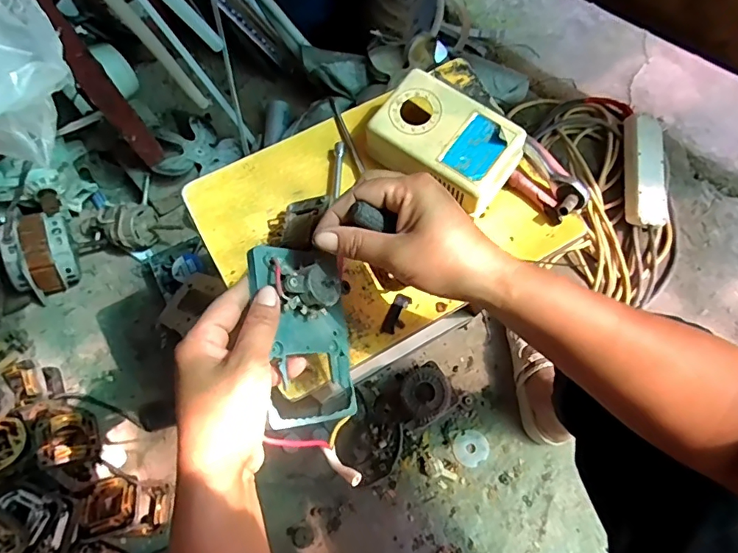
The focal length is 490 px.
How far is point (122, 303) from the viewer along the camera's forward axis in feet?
2.87

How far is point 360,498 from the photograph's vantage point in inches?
30.99

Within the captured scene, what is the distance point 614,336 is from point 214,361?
0.25 m

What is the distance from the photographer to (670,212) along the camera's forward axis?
952 millimetres

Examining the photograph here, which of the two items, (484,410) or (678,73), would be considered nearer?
(484,410)

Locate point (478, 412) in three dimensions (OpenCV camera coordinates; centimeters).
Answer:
(18.9, 23.5, 83.6)

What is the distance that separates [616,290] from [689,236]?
19.5 centimetres

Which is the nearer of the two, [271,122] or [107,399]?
[107,399]

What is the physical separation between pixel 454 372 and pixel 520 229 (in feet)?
1.45

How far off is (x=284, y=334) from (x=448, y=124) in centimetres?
24.2

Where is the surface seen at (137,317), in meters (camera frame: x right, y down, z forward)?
(-0.416, 0.074, 0.876)

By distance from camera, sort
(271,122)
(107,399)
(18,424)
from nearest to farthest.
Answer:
1. (18,424)
2. (107,399)
3. (271,122)

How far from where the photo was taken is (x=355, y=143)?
49.3 cm

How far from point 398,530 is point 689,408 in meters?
0.59

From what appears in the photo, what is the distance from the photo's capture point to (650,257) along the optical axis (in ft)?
2.99

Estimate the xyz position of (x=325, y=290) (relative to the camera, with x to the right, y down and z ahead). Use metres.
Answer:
(-0.031, 0.010, 0.350)

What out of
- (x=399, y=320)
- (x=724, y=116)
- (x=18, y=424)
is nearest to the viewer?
(x=399, y=320)

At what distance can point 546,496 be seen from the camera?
0.80 metres

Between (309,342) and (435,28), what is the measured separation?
3.108 feet

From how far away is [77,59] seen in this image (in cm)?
64.3

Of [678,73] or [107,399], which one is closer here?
[107,399]

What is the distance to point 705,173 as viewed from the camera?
1.01 metres

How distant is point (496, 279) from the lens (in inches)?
11.95
